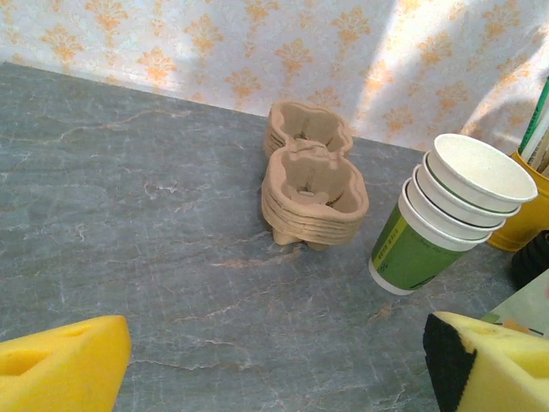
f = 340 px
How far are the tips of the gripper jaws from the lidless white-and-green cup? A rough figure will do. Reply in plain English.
The lidless white-and-green cup is 26 cm away.

